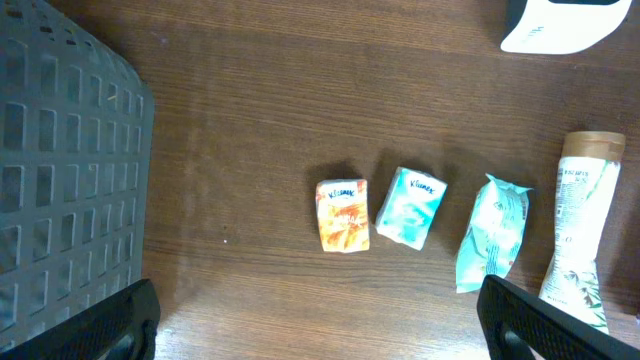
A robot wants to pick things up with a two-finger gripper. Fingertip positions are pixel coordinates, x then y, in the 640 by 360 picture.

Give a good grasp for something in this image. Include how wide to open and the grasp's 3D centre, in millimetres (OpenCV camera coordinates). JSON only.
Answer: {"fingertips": [[375, 193], [436, 217]], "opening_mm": 73, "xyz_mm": [94, 28, 362]}

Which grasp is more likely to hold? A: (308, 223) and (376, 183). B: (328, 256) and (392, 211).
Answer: A

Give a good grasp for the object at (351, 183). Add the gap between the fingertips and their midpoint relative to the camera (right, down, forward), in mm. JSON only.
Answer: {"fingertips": [[336, 253], [344, 174]], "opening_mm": 90, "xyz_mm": [21, 38, 366]}

